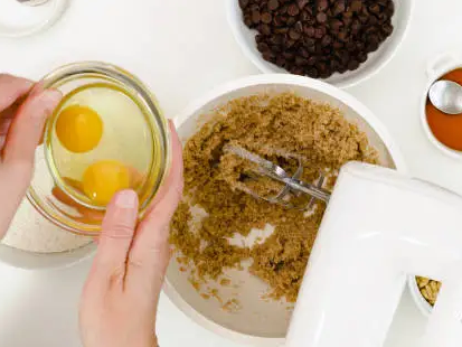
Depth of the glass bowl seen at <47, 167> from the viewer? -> 66.6 centimetres
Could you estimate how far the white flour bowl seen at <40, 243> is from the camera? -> 78.9 centimetres
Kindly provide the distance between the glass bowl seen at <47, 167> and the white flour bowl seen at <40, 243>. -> 14.4 centimetres
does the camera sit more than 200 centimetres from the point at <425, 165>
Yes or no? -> No
